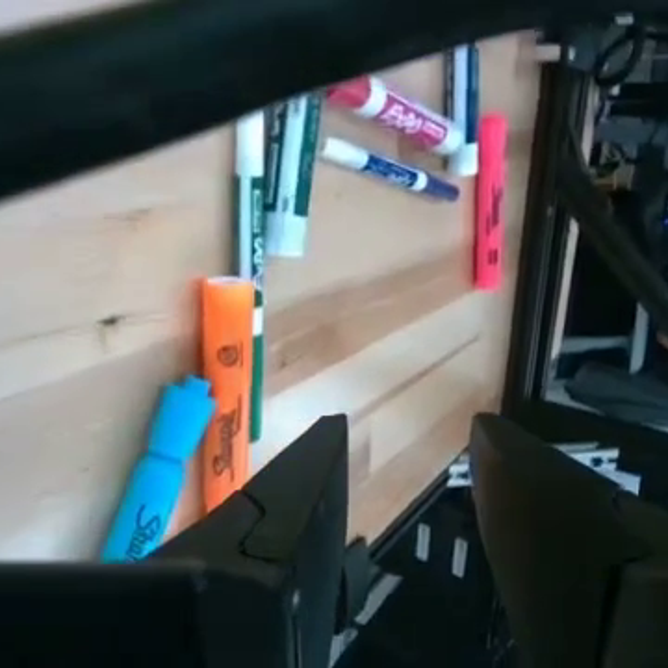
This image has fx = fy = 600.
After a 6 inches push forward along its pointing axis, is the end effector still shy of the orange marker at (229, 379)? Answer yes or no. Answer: No
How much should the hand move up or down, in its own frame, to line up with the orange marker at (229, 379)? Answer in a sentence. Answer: Go 1.3 inches down.
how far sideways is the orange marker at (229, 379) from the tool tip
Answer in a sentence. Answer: I'd say 2.3 inches left.
